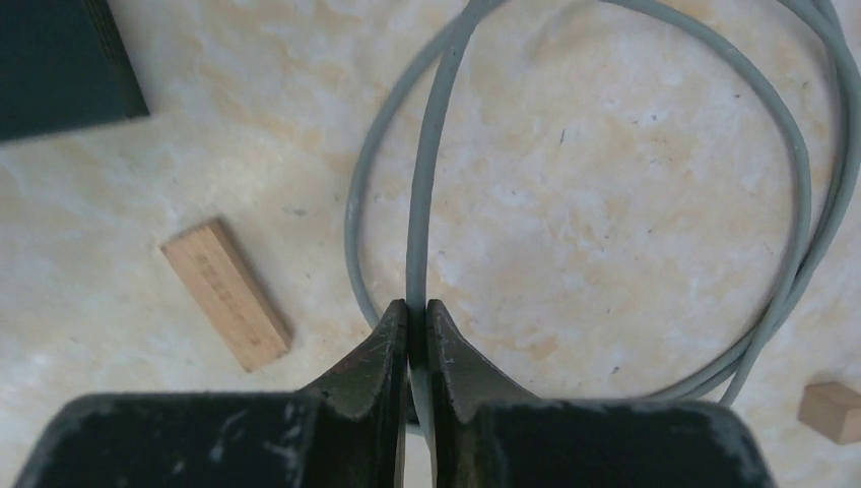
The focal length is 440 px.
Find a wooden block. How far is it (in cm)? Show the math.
Position in the image: (201, 254)
Endpoints: (188, 232), (269, 362)
Size in pixels = sqrt((269 - 188)^2 + (362 - 232)^2) = 153 px
True size: about 7.4 cm
Depth = focal length * true size / size in pixels = 440 * 7.4 / 153 = 21.3 cm
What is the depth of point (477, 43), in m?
0.215
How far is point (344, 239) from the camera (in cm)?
22.7
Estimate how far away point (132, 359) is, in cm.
22.1
